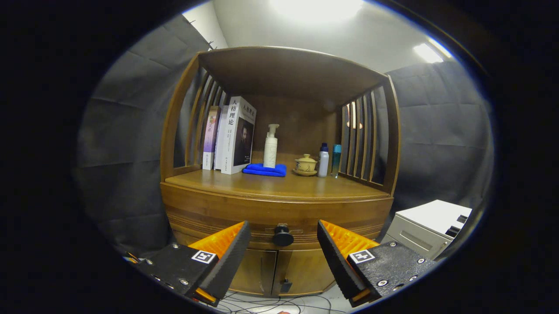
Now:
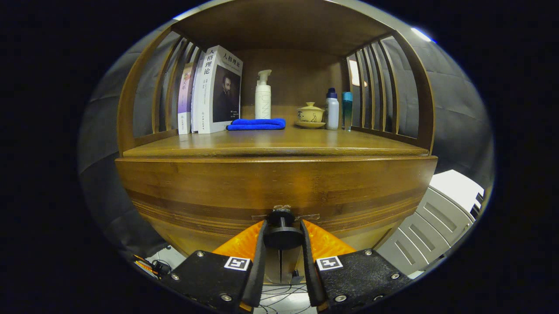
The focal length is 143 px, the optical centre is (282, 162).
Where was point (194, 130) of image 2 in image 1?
[216, 168]
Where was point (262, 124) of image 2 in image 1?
[269, 171]
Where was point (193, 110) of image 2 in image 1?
[217, 152]
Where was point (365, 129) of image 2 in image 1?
[348, 176]
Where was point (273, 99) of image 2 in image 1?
[278, 149]
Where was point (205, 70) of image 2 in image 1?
[229, 121]
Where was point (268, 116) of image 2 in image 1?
[273, 164]
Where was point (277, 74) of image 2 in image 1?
[283, 122]
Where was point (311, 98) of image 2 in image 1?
[308, 147]
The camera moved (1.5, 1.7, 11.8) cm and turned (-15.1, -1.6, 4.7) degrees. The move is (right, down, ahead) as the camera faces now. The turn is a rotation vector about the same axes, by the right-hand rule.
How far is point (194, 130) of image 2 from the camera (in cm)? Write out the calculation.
Match in image 1: (216, 168)
Lens distortion: too large to triangulate
Estimated depth ≈ 28.2 cm
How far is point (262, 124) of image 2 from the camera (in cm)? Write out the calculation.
Match in image 1: (269, 171)
Lens distortion: too large to triangulate
Estimated depth ≈ 30.7 cm
